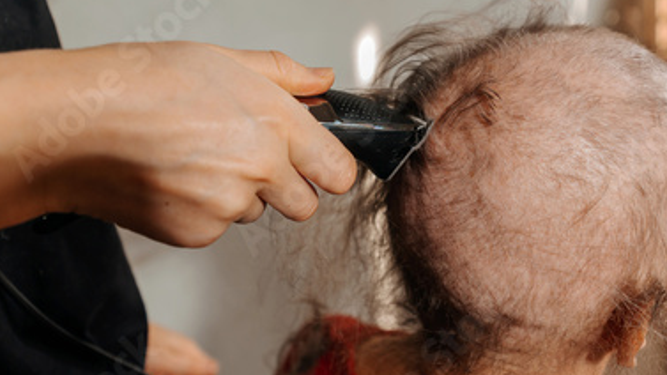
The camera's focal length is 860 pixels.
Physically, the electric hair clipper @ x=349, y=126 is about 18cm in length.
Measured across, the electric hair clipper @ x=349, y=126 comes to 4cm.
